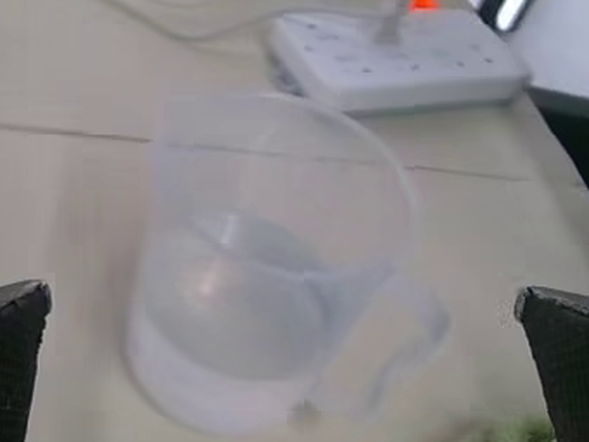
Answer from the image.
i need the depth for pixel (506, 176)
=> 48.8 cm from the camera.
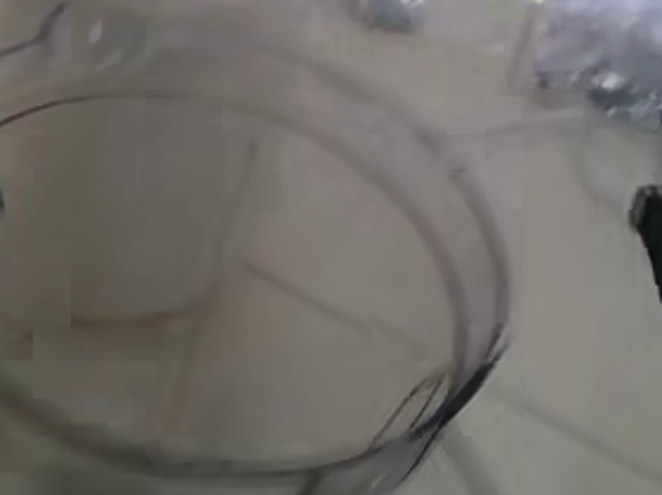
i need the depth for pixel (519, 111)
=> 60.4 cm from the camera.
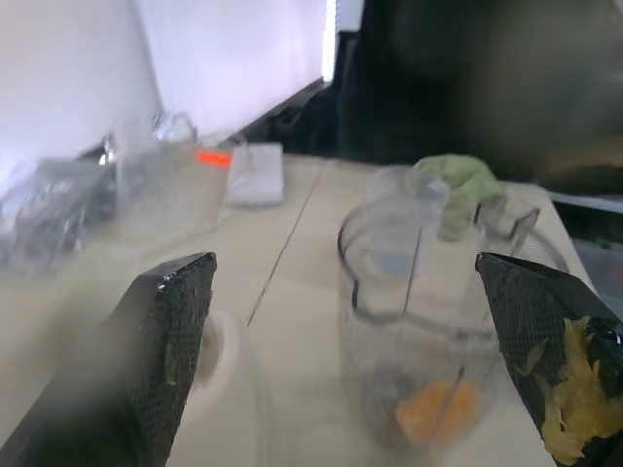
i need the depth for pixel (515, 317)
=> 8.2 cm from the camera.
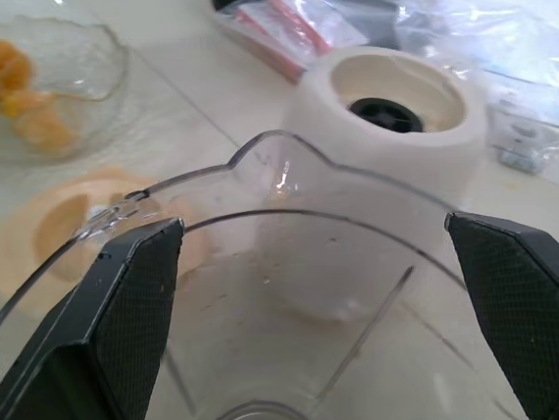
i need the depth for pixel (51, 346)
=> 5.5 cm from the camera.
